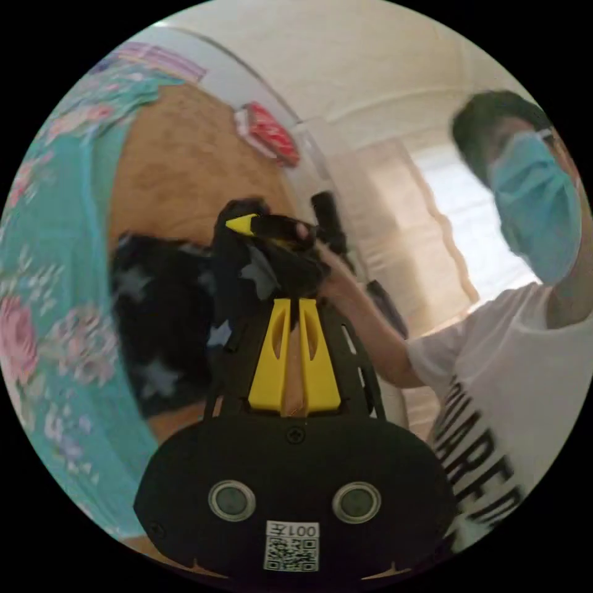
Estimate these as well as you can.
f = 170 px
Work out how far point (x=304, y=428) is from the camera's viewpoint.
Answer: 4.9 centimetres
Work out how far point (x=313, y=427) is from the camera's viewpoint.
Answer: 4.9 centimetres
